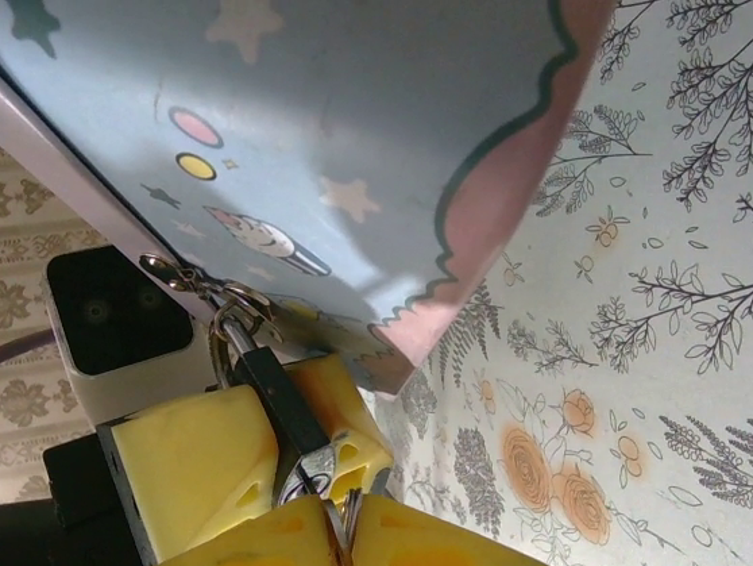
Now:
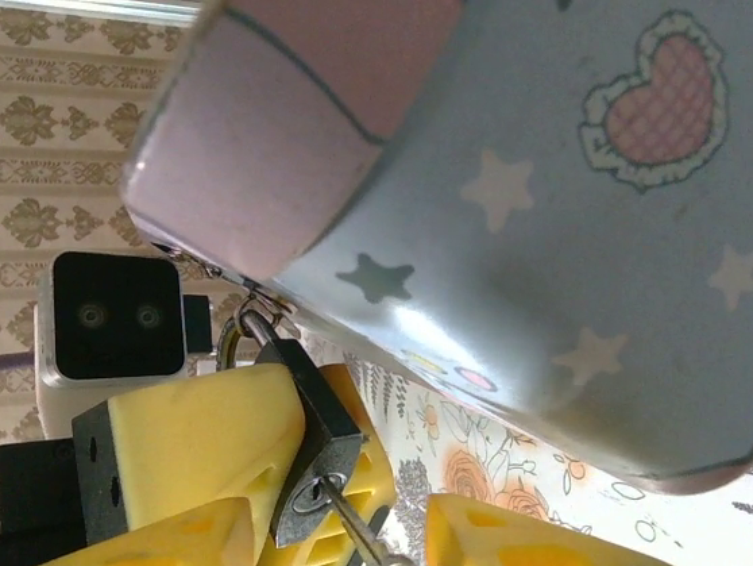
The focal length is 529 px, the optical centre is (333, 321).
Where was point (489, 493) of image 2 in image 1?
[546, 473]
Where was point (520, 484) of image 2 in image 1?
[576, 470]
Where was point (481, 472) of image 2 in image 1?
[538, 452]
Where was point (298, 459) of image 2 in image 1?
moved
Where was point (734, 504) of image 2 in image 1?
out of view
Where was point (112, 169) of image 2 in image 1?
hidden
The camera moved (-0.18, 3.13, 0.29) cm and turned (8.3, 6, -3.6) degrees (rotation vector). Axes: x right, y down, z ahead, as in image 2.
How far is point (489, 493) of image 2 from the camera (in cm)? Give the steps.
Same point in image 1: (546, 473)
Lens distortion: small
With the camera's turn undone = (546, 473) rotated by (-8.3, -6, 3.6) degrees = (481, 565)
Parallax in y = 565 - 493 = 72 px
Pixels from centre = 565 - 321 = 244 px
Depth = (focal length × move down - pixels from centre × move ahead) / parallax = (529 × 3.13 - 244 × 0.29) / 72 = (1655.77 - 70.76) / 72 = 1585.01 / 72 = 22.0 cm
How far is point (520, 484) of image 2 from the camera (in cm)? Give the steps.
Same point in image 1: (576, 470)
Lens distortion: small
With the camera's turn undone = (576, 470) rotated by (-8.3, -6, 3.6) degrees = (511, 562)
Parallax in y = 562 - 484 = 78 px
Pixels from centre = 562 - 321 = 241 px
Depth = (focal length × move down - pixels from centre × move ahead) / parallax = (529 × 3.13 - 241 × 0.29) / 78 = (1655.77 - 69.89) / 78 = 1585.88 / 78 = 20.3 cm
